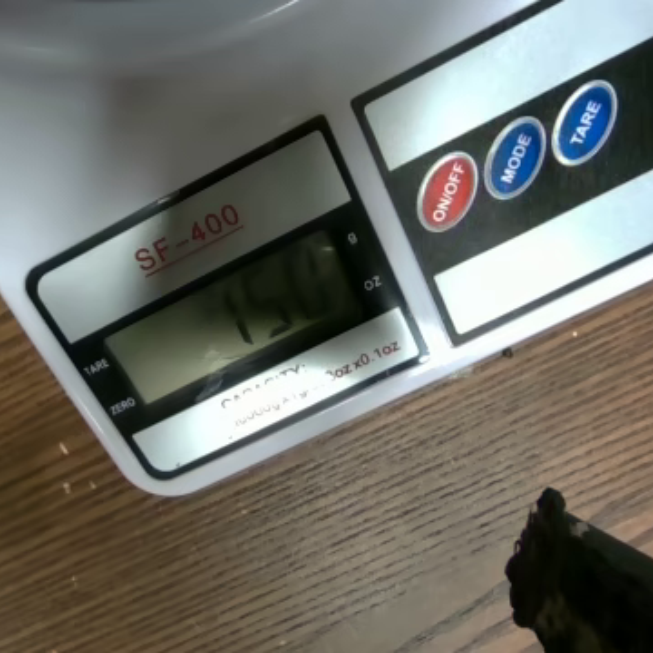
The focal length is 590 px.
The arm's lateral step to align the jaws with the scale at column 294, row 196 is 9 mm to the right.
Ignoring sideways offset, the scale at column 294, row 196 is ahead of the fingertips along the tool axis by 44 mm.
In the pointing direction, the distance still to close between the jaws and the display at column 287, row 292 is 42 mm.
The off-center distance of the display at column 287, row 292 from the gripper centerline is 8 mm to the right.
In the gripper's frame, the display at column 287, row 292 sits relative to its pointing line, up or down, at 25 mm up.
